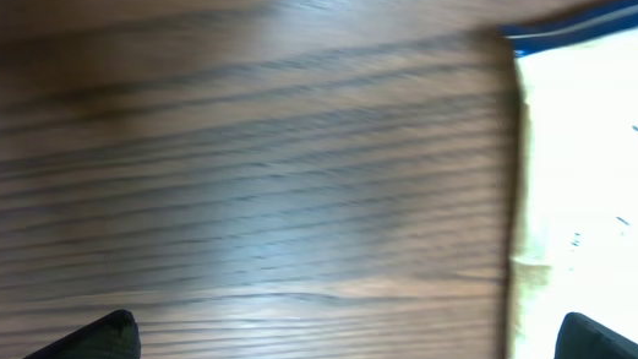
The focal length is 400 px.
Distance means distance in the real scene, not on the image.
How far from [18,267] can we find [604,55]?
215 mm

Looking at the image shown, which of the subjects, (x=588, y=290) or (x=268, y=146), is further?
(x=588, y=290)

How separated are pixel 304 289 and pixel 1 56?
0.123 metres

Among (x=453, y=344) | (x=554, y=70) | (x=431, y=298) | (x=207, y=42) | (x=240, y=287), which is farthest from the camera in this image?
(x=453, y=344)

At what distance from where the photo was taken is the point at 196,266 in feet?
0.492

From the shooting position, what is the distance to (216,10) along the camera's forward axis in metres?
0.111

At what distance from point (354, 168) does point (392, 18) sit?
0.050 meters

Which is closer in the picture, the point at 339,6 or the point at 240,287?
the point at 339,6

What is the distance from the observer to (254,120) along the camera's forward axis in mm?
127

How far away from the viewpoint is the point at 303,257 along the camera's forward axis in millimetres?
157

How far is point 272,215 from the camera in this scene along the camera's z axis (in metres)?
0.145

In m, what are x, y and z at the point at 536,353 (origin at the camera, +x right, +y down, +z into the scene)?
(0.121, 0.096, 0.210)

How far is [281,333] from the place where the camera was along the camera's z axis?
0.175 meters

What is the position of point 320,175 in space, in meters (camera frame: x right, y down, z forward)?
(0.001, -0.001, 0.141)

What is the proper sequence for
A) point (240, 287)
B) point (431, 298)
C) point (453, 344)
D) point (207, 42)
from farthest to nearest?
point (453, 344), point (431, 298), point (240, 287), point (207, 42)

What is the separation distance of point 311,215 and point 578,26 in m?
0.112

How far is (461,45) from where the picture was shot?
12.7cm

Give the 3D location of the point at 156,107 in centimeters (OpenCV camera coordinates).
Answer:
(-4.8, -2.1, 12.1)

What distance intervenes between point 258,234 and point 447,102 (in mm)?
82

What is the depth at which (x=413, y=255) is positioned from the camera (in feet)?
0.545

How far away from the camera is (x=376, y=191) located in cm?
14.8

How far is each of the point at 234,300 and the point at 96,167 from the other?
0.072 m
